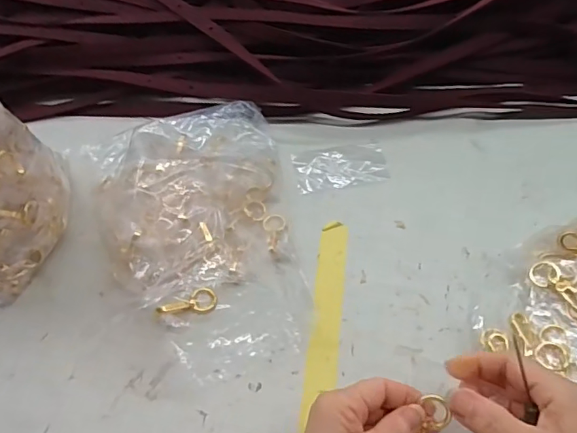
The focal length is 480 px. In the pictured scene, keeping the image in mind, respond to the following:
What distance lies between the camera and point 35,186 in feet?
1.336

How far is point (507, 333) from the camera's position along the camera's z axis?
366 mm

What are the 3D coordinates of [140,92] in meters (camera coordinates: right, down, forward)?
(-0.170, -0.143, 0.558)

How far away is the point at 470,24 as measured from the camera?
21.01 inches

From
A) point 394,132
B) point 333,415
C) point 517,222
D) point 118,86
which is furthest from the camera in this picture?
point 118,86

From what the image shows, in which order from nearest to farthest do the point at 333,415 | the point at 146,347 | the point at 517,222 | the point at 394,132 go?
the point at 333,415, the point at 146,347, the point at 517,222, the point at 394,132

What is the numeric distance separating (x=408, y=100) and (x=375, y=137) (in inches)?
2.34

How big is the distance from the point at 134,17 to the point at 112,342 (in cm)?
36.8

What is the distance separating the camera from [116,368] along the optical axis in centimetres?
38.1

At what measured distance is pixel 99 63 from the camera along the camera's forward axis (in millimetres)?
556

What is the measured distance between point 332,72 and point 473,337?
32.5 centimetres

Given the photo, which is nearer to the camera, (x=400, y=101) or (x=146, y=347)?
(x=146, y=347)

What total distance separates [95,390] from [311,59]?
39.8 cm

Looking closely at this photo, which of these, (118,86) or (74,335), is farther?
(118,86)

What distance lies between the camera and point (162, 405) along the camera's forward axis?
0.366 metres

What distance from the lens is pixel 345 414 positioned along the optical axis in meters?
0.287

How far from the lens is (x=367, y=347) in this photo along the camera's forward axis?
38.0 cm

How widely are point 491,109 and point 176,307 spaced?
37.6cm

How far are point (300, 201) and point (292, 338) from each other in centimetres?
13.4

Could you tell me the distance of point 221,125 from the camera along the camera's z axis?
19.30 inches

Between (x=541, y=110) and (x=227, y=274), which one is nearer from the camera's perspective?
(x=227, y=274)

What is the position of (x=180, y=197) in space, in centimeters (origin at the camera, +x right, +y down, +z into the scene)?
(-9.7, -1.7, 43.5)

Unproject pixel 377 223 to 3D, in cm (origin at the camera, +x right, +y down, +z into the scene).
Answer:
(8.1, 0.6, 44.3)
